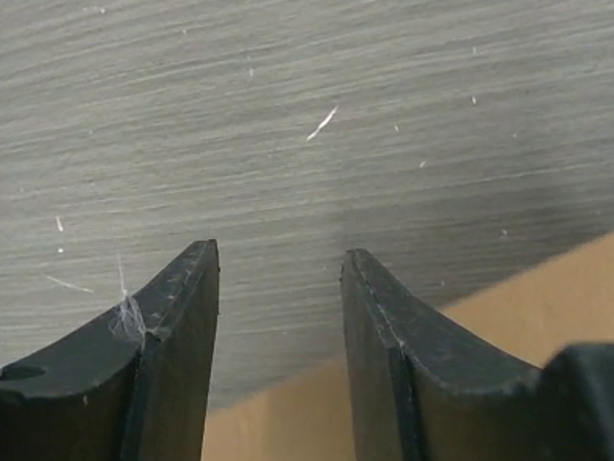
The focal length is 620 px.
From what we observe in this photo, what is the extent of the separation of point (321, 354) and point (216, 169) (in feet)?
0.404

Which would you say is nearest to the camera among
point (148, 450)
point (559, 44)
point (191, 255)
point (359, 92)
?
point (148, 450)

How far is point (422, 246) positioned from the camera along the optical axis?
32.8 centimetres

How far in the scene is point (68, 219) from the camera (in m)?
0.394

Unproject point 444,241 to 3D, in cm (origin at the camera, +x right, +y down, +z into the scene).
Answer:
(7.1, 0.5, 32.5)

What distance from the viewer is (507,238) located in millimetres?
315

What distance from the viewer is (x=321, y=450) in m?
0.156

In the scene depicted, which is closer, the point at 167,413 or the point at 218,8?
the point at 167,413

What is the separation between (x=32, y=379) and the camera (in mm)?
70

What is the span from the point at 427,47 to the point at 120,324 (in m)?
0.278

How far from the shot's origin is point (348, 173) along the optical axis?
341mm

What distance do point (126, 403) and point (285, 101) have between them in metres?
0.297

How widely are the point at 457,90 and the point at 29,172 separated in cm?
28.1

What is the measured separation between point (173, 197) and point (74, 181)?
0.246ft

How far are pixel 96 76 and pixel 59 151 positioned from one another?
2.21 inches

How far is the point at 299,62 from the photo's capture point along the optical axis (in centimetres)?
35.2

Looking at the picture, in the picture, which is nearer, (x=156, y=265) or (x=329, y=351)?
(x=329, y=351)

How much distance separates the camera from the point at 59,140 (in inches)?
15.76

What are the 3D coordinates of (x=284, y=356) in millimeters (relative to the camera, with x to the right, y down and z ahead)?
(-13, 69, 348)

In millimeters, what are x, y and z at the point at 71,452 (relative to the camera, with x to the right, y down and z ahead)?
(-21, 20, 56)

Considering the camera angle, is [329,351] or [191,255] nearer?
[191,255]

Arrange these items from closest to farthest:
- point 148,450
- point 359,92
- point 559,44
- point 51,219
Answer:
1. point 148,450
2. point 559,44
3. point 359,92
4. point 51,219

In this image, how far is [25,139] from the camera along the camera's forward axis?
408 millimetres
